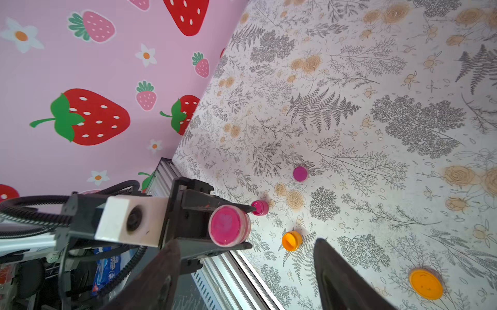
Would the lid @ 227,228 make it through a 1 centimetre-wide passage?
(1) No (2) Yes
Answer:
(1) No
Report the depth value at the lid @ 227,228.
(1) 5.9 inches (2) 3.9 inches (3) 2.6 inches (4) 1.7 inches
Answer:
(1) 5.9 inches
